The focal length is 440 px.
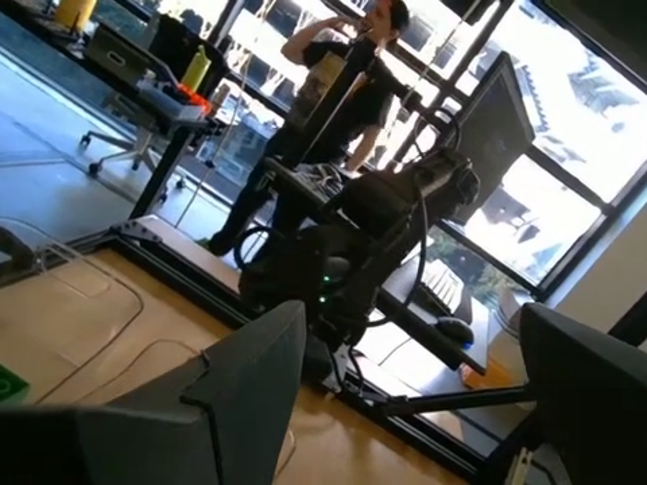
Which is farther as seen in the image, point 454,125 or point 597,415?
point 454,125

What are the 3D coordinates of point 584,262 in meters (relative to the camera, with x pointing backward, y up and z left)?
(-3.145, -0.150, -2.006)

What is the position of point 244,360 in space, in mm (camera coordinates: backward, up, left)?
(-74, -20, 13)

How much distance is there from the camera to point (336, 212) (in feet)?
1.685

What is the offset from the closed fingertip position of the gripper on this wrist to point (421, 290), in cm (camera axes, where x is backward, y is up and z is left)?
(-109.4, -11.4, -25.5)

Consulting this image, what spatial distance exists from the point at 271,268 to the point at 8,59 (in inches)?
164.35

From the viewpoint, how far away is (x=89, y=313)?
1.872 ft

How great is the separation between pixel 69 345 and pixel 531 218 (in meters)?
3.475

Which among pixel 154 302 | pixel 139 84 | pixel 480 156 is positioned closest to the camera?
pixel 154 302

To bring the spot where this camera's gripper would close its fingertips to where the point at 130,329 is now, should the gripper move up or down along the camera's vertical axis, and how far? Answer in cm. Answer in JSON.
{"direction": "down", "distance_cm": 9.2}

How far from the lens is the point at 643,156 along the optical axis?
305.9 centimetres

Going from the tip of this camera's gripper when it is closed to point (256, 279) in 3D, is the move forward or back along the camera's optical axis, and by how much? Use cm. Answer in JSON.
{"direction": "forward", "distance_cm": 35.7}

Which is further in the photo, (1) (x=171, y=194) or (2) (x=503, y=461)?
(1) (x=171, y=194)

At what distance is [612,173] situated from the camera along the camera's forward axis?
10.275ft

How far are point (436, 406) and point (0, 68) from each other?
13.669 ft

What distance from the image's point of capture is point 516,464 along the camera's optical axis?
67.0 cm

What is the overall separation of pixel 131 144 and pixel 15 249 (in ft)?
9.540

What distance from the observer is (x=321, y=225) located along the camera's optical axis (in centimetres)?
50.0

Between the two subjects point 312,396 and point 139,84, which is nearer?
point 312,396

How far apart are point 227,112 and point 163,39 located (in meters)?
0.552

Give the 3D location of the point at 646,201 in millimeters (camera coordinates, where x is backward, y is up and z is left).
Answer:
(-2863, 295, -2300)

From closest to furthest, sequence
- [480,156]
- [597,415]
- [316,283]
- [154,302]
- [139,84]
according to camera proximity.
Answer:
[597,415] < [316,283] < [154,302] < [480,156] < [139,84]

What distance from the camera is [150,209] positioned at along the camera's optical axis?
7.960ft

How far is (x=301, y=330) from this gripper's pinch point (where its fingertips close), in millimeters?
27

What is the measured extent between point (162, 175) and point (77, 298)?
6.097 feet

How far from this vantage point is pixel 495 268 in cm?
346.1

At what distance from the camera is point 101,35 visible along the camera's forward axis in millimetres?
1871
